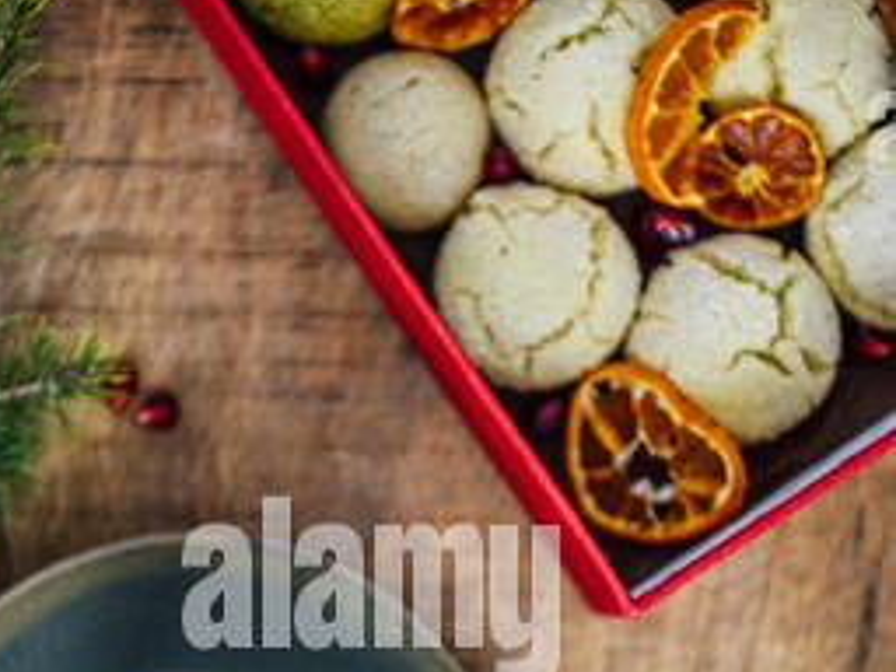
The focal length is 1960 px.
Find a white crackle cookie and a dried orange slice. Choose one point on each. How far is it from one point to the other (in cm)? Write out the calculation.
White crackle cookie: pixel (575, 82), depth ≈ 44.9 cm
Dried orange slice: pixel (680, 96), depth ≈ 44.6 cm
Offset across the image ≈ 2.4 cm
Depth offset = 44.9 - 44.6 = 0.3 cm
Total distance = √(offset across the image² + depth offset²) = √(2.4² + 0.3²) = 2.4 cm
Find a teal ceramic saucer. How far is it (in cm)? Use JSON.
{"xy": [138, 642], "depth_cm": 44.4}
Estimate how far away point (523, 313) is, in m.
0.451
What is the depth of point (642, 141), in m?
0.444
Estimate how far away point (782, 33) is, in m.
0.452
